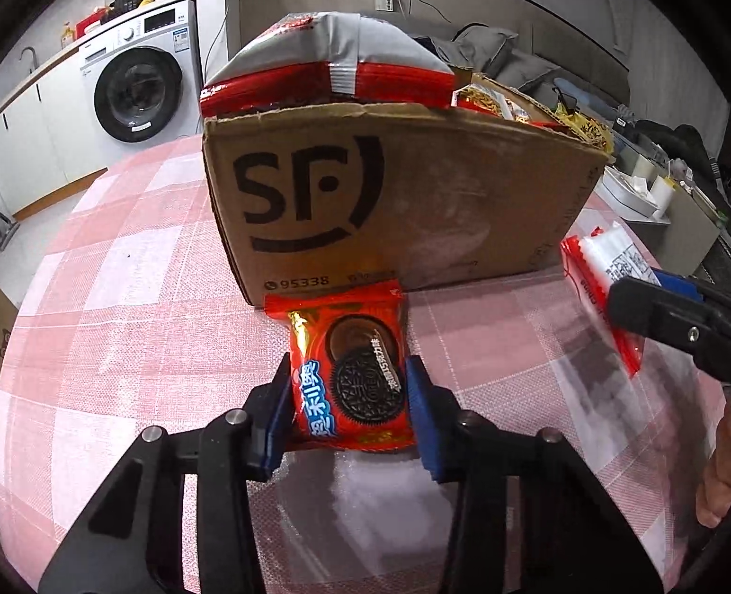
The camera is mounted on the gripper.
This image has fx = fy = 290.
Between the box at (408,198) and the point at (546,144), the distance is 7.3cm.
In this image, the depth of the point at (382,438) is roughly 9.9cm.
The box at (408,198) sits 11.2cm from the camera.
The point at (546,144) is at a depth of 10.0cm.
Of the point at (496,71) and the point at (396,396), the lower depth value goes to the point at (396,396).
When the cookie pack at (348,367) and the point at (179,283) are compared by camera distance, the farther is the point at (179,283).
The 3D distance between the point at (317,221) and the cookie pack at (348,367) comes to 5.8cm.
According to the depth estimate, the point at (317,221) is 11.2cm from the camera.
